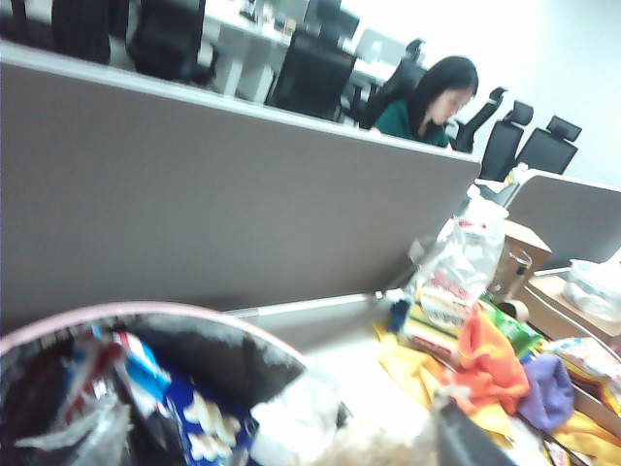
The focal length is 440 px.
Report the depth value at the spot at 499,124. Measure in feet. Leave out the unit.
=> 10.5
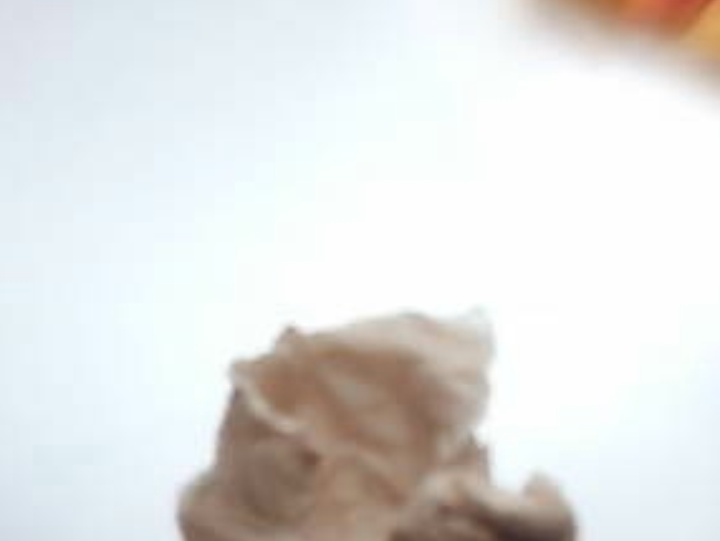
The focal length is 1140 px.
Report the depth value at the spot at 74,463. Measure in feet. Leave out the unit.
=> 1.1
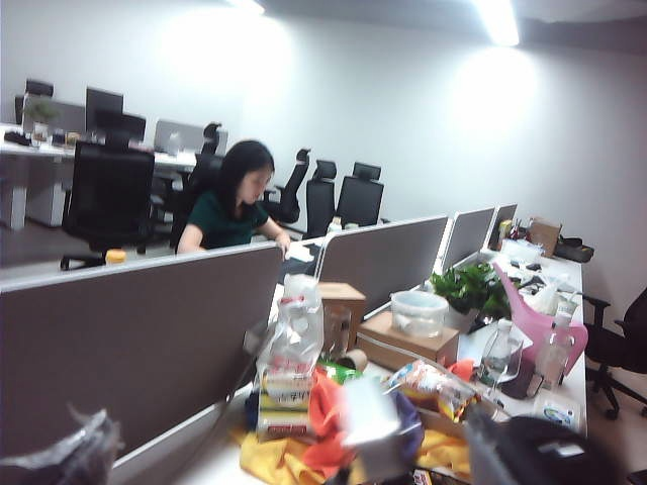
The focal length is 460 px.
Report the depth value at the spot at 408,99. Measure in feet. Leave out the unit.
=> 14.6
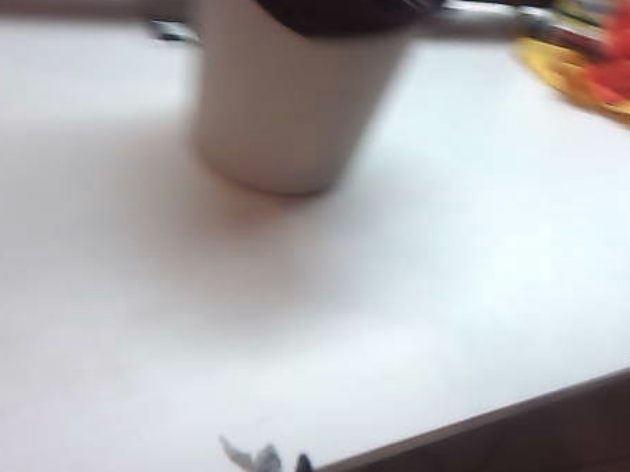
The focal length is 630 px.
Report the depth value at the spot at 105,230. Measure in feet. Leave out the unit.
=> 1.9
